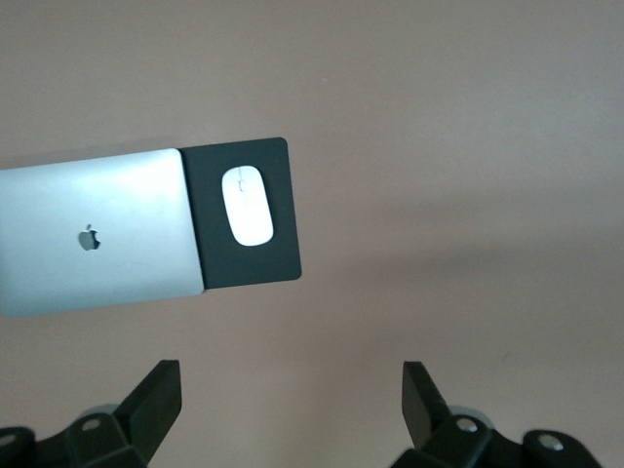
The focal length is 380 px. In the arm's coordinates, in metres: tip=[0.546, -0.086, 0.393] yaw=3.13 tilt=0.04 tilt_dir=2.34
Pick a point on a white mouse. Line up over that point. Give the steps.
White mouse: pixel (248, 212)
Where the gripper would land: (300, 248)
Gap right in the picture ~ -0.073 m
Gap up in the picture ~ 0.056 m
Picture right, in the arm's axes = (cos(yaw), sin(yaw)) = (cos(3.13), sin(3.13)) = (-1.000, 0.012)
Picture up, in the arm's axes = (-sin(yaw), cos(yaw)) = (-0.012, -1.000)
Move = gap right * picture right + gap up * picture up = -0.073 * (-1.000, 0.012) + 0.056 * (-0.012, -1.000) = (0.072, -0.057) m
New position = tip + move = (0.546, -0.086) + (0.072, -0.057) = (0.618, -0.143) m
Length of the move = sqrt(0.072**2 + (-0.057)**2) = 0.092 m
Lined up before the move (within 0.02 m)? 0.092 >= 0.02, so no
